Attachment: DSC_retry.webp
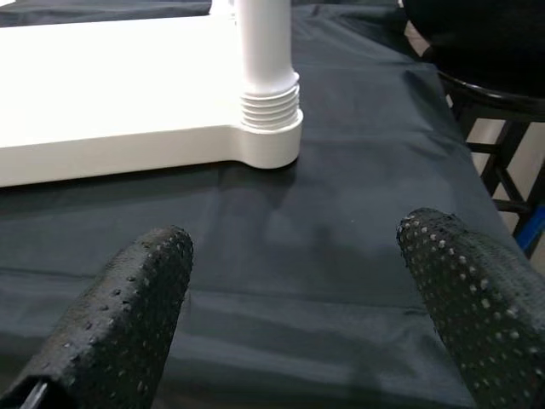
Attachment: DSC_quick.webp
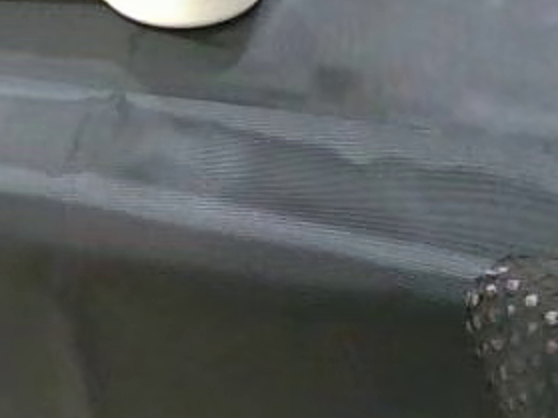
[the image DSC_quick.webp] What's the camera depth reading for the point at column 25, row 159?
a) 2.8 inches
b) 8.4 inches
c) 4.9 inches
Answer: b
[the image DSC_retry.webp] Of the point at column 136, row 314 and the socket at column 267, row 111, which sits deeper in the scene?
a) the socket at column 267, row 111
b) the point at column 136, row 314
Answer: a
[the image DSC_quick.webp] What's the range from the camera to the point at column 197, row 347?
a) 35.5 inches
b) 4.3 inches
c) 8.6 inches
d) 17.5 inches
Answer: c
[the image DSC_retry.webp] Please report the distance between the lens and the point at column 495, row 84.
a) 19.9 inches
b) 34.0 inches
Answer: a
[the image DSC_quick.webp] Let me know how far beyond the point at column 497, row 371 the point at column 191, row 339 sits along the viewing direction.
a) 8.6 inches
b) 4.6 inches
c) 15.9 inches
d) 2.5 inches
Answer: b
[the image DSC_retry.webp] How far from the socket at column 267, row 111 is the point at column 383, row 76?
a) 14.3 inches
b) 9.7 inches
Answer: b
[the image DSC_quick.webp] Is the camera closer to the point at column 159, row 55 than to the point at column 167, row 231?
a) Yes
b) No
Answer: b
